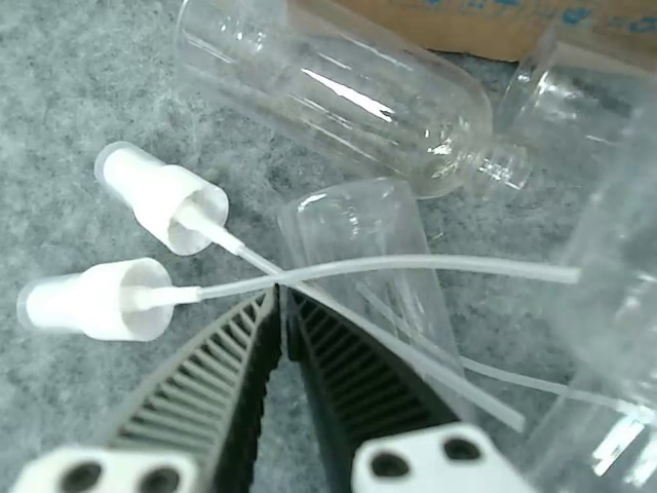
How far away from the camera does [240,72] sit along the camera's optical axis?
7.03 inches

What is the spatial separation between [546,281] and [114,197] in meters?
0.16

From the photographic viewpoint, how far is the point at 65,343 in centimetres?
16.2

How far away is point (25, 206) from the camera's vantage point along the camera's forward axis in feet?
0.57

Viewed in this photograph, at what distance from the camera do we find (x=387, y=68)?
0.17m

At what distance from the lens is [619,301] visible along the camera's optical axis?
5.91 inches

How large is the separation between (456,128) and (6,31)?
0.19 meters

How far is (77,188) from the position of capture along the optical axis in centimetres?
17.5

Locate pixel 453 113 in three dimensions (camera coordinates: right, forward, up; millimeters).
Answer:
(45, 165, 49)

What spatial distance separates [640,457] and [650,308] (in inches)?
1.78

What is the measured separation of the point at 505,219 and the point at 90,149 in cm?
15.6

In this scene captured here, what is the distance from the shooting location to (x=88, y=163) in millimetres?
177

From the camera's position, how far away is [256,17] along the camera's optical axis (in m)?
0.18

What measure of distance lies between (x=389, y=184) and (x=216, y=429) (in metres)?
0.10

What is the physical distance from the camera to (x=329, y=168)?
0.561 feet

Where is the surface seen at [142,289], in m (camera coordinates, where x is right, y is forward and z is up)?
(-0.057, 0.144, -0.012)

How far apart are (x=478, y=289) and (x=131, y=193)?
121 millimetres

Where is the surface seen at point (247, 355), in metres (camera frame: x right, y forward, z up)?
(-0.017, 0.099, -0.022)
